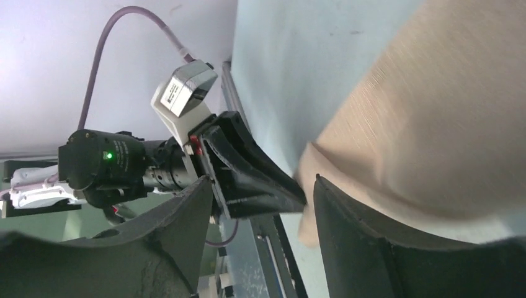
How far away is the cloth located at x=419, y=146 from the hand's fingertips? My estimate: 3.6in.
